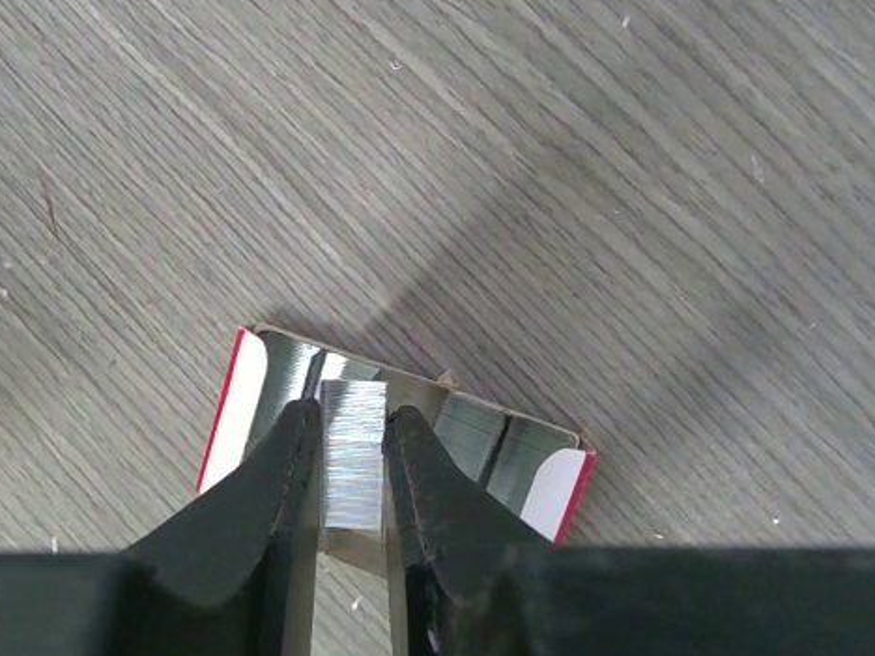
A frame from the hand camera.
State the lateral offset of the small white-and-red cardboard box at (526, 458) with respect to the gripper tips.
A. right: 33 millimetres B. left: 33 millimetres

A. right: 33 millimetres

